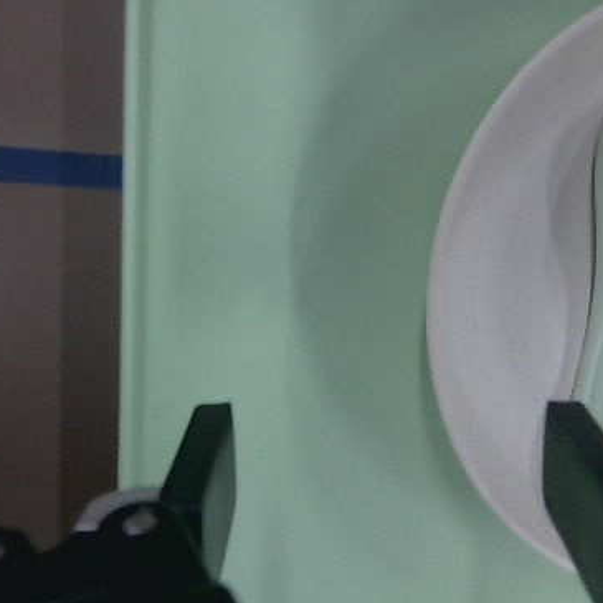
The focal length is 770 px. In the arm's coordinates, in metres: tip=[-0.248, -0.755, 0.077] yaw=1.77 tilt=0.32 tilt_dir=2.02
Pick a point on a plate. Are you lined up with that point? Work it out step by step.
Plate: at (509, 283)
Where the gripper would land: (308, 367)
Error right in the picture ~ 0.062 m
Error up in the picture ~ 0.021 m
Picture right, in the arm's axes = (cos(yaw), sin(yaw)) = (cos(1.77), sin(1.77)) = (-0.198, 0.980)
Picture up, in the arm's axes = (-sin(yaw), cos(yaw)) = (-0.980, -0.198)
Move = error right * picture right + error up * picture up = 0.062 * (-0.198, 0.980) + 0.021 * (-0.980, -0.198) = (-0.033, 0.057) m
Target = tip + move = (-0.248, -0.755) + (-0.033, 0.057) = (-0.281, -0.698) m
Length of the move = sqrt((-0.033)**2 + 0.057**2) = 0.066 m
Lined up (within 0.02 m)? 0.066 >= 0.02, so no
